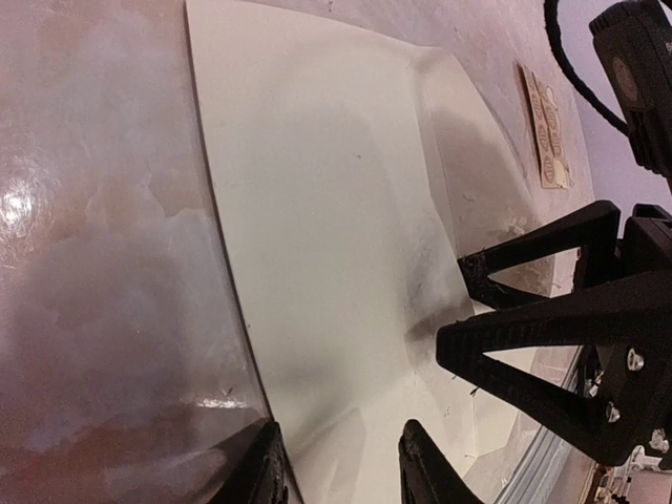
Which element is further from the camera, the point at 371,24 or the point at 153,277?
the point at 371,24

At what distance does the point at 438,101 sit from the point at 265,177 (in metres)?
0.11

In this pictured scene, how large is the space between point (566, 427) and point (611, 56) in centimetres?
12.2

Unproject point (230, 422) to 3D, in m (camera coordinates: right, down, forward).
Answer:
(-0.028, 0.044, 0.087)

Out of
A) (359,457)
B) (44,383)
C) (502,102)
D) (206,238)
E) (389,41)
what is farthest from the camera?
(502,102)

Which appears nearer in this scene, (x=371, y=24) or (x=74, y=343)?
(x=74, y=343)

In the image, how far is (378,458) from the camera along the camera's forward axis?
0.12 m

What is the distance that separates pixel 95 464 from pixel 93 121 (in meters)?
0.08

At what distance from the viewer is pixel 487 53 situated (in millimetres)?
218

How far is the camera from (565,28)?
481mm

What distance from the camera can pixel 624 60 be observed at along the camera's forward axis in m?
0.08

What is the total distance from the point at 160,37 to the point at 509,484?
1.073ft

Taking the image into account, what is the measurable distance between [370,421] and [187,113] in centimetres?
11.2

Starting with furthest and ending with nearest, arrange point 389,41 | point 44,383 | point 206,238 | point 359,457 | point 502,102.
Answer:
point 502,102 > point 389,41 > point 359,457 > point 206,238 > point 44,383

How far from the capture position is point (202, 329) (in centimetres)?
8.5

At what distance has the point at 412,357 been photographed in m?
0.14

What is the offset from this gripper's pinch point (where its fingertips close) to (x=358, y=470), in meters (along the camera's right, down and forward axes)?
(0.006, 0.026, 0.022)

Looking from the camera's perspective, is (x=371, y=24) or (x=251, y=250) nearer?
(x=251, y=250)

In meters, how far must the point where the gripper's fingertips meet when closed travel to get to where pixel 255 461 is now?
0.03

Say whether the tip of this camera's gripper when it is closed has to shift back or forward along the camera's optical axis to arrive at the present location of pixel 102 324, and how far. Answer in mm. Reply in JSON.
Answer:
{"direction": "back", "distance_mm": 26}

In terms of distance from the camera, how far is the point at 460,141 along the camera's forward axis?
17.2 centimetres

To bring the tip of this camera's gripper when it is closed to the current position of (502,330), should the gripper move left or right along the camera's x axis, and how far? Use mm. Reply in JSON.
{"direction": "right", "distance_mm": 48}

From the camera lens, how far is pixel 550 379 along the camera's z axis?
0.28 meters

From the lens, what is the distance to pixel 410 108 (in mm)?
145

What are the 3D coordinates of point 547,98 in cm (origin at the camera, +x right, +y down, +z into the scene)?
(21.8, -16.0, 32.0)

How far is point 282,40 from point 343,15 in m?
0.04

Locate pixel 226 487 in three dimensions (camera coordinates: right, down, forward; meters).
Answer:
(-0.022, 0.047, 0.062)
